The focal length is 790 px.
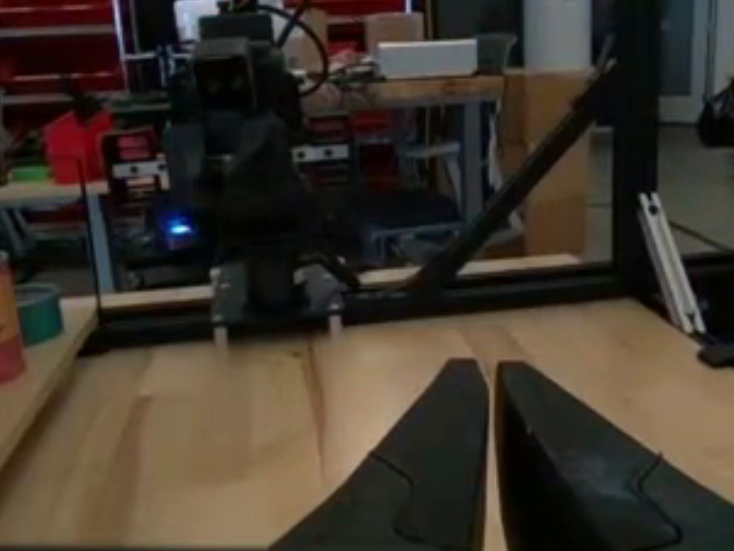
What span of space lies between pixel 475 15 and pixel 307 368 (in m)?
4.730

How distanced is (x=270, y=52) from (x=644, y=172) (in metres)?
0.398

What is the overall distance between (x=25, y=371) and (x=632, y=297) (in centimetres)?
57.1

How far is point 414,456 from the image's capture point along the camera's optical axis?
0.246ft

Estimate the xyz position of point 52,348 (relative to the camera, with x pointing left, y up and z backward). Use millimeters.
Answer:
(247, -58, -648)

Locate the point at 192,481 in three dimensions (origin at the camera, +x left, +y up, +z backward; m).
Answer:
(0.110, -0.131, -0.517)

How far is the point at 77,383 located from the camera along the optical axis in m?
0.687

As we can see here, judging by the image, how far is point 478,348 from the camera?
705 mm

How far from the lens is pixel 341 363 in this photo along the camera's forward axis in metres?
0.696

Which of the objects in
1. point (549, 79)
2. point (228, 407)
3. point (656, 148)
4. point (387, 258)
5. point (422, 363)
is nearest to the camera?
point (228, 407)

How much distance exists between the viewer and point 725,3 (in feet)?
16.516

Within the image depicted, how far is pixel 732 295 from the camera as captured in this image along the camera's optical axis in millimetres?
817

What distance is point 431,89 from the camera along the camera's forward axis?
232.9 centimetres

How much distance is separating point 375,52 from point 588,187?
1814 millimetres

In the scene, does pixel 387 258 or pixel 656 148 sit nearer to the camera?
pixel 656 148

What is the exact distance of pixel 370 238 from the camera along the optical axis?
8.756 feet

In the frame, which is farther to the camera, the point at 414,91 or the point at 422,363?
the point at 414,91

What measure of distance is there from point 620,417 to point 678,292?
0.223 m

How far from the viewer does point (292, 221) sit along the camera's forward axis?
29.66 inches

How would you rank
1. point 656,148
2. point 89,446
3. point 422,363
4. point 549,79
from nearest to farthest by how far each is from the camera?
point 89,446 < point 422,363 < point 656,148 < point 549,79

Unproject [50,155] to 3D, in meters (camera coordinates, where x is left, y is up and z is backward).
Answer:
(0.876, 0.334, -2.270)

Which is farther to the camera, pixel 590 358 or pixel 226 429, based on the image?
pixel 590 358

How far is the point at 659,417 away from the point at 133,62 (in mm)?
4044
